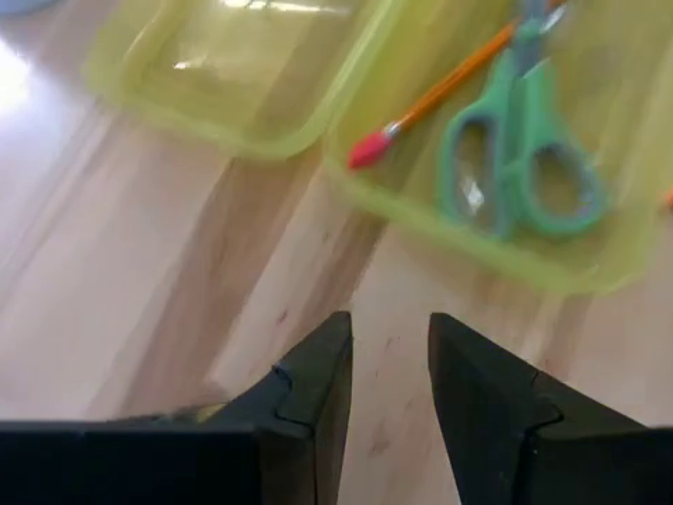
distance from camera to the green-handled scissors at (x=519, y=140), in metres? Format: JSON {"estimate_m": 0.214}
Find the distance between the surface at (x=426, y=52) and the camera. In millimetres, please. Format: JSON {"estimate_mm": 243}
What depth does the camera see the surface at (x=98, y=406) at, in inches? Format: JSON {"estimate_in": 8.4}
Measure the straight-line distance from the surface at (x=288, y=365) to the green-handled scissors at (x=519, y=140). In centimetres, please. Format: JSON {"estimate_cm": 18.3}
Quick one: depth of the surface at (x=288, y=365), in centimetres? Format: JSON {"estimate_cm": 7.6}
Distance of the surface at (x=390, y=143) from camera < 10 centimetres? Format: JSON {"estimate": false}
